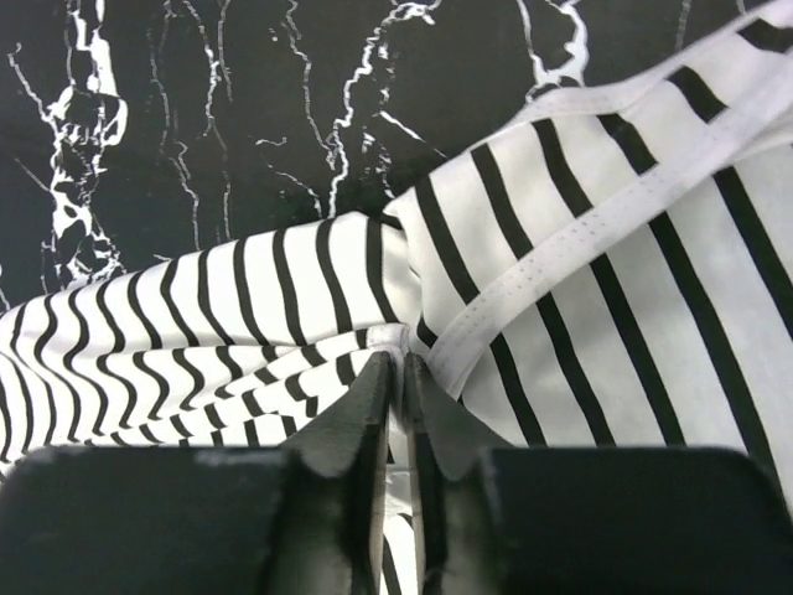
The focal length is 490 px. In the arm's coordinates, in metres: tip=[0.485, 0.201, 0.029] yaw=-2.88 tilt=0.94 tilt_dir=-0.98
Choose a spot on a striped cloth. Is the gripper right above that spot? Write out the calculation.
Striped cloth: pixel (585, 275)
Going straight down, the gripper lands at: (413, 360)
Error right in the picture: about 0.055 m
Error up in the picture: about 0.026 m
Picture right, in the arm's axes = (cos(yaw), sin(yaw)) = (cos(-2.88), sin(-2.88)) = (-0.966, -0.259)
Picture up, in the arm's axes = (-sin(yaw), cos(yaw)) = (0.259, -0.966)
Move = error right * picture right + error up * picture up = 0.055 * (-0.966, -0.259) + 0.026 * (0.259, -0.966) = (-0.046, -0.039) m
Target = tip + move = (0.485, 0.201) + (-0.046, -0.039) = (0.439, 0.162) m
Length of the move = sqrt((-0.046)^2 + (-0.039)^2) = 0.060 m
Lined up (within 0.02 m)? 0.060 >= 0.02, so no
